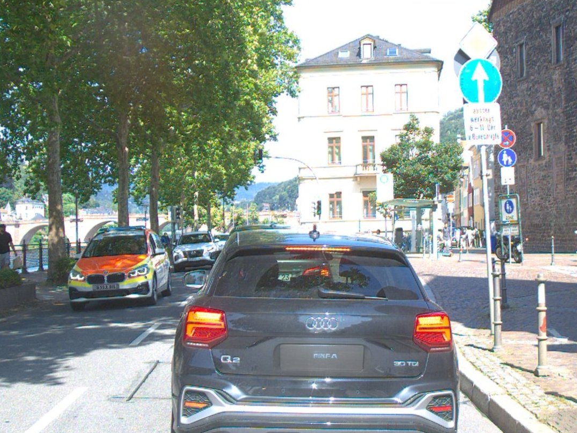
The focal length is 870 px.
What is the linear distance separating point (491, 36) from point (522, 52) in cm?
4279

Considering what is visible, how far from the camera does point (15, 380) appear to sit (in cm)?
928

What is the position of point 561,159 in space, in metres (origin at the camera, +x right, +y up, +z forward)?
(14.50, 2.88, 46.05)

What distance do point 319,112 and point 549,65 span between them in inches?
984

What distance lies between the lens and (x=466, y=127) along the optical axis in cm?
1081

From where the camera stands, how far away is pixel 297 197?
68.8 m

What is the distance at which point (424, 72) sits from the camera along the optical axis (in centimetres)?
6840

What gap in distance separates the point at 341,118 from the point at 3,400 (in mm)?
62169

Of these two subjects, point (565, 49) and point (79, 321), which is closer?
point (79, 321)

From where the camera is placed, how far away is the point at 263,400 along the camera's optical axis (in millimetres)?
4860

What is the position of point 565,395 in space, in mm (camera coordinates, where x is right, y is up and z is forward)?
(2233, -1371, 6971)

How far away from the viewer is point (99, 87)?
31.8 metres

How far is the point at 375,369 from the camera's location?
16.0 ft

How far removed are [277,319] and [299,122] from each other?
6525 cm

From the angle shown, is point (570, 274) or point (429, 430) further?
point (570, 274)

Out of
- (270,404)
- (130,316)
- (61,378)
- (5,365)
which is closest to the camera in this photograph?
(270,404)

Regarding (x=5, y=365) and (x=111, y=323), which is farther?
(x=111, y=323)

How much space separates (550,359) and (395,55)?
62439 millimetres

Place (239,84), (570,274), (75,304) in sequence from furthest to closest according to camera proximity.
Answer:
(239,84)
(570,274)
(75,304)

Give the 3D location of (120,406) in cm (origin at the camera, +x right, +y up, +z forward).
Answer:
(-145, -156, 743)

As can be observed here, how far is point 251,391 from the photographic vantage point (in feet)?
15.7

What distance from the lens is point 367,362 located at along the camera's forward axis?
492 cm

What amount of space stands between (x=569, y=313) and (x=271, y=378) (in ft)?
32.2
